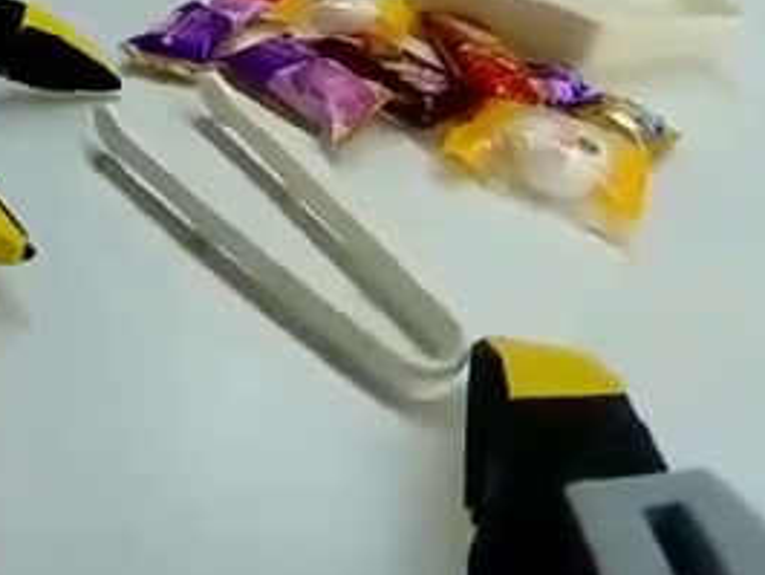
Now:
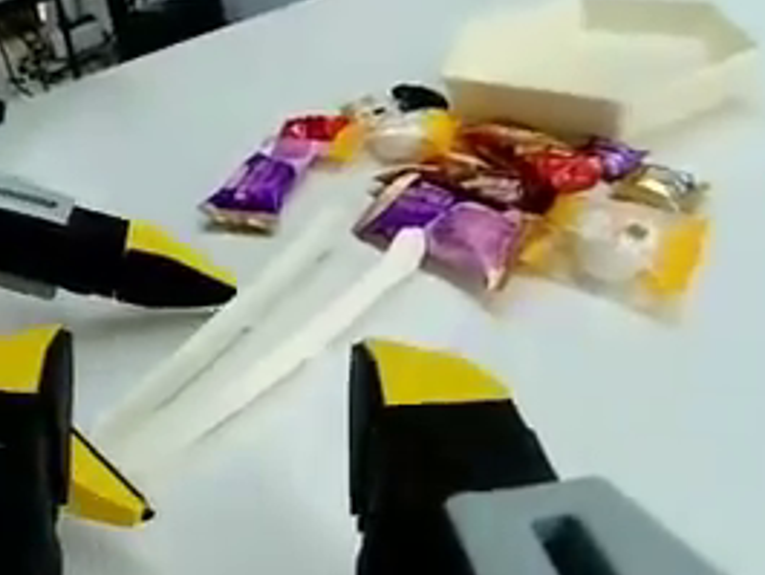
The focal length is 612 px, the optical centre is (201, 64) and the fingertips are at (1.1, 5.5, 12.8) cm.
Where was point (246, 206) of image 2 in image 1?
[172, 52]
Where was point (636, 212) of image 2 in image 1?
[588, 128]
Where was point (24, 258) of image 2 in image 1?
out of view
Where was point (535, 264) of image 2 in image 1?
[472, 164]
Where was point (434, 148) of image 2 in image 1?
[385, 27]
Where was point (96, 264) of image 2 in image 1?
out of view
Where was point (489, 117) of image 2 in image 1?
[449, 8]
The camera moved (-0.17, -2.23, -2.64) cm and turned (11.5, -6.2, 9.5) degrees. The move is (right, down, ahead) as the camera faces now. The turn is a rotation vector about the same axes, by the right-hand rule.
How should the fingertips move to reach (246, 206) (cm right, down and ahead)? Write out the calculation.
Same point in image 1: (172, 52)
Lens distortion: too large to triangulate
Estimated depth: about 29.2 cm
Right of the camera = (x - centre x) * depth / focal length = (246 - 201) * 29.2 / 612 = 2.1 cm
Down from the camera = (y - centre y) * depth / focal length = (206 - 64) * 29.2 / 612 = 6.8 cm
From the fingertips = (right, down, depth) - fingertips = (2.1, 6.8, 29.2) - (1.1, 5.5, 12.8) = (1.0, 1.3, 16.4) cm
Would closing now pinch that exact spot? no
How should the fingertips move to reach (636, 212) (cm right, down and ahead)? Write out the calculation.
Same point in image 1: (588, 128)
Lens distortion: too large to triangulate
Estimated depth: about 17.9 cm
Right of the camera: about 16.0 cm
Down from the camera: about 5.4 cm
From the fingertips = (right, down, depth) - fingertips = (16.0, 5.4, 17.9) - (1.1, 5.5, 12.8) = (14.9, -0.1, 5.1) cm
Would closing now pinch that exact spot? no
